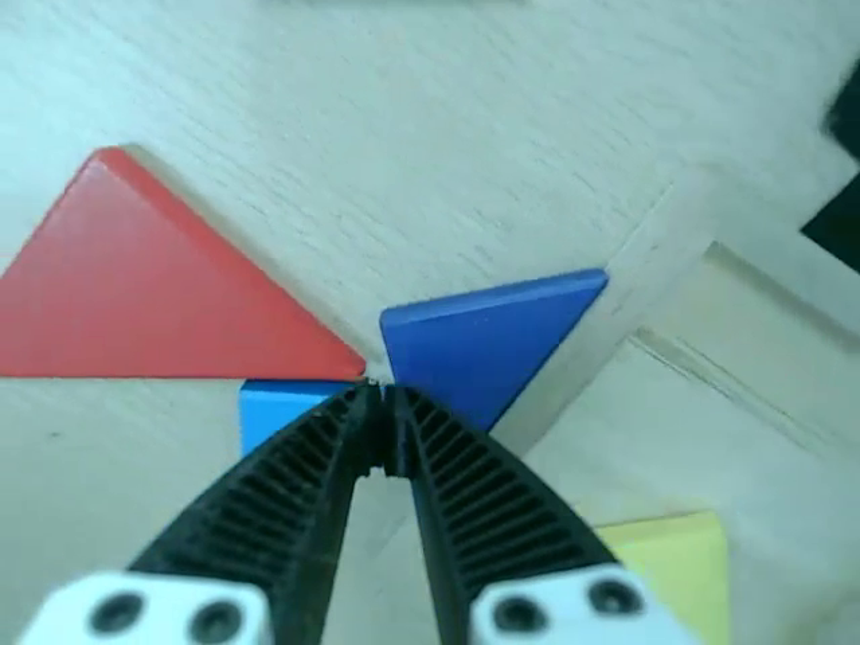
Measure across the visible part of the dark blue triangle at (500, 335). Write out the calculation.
True size ≈ 2.7 cm
Endpoints: (491, 288), (513, 400)
Apparent size = √((513 − 491)² + (400 − 288)²) = 114 px
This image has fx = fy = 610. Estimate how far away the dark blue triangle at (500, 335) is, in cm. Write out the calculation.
Depth = focal length × true size / apparent size = 610 × 2.7 / 114 = 14.4 cm
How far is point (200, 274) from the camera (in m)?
0.132
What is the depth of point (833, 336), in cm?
13.6
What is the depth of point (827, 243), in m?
0.129
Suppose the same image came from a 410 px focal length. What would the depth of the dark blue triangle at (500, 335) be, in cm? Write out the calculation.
Depth = focal length × true size / apparent size = 410 × 2.7 / 114 = 9.7 cm
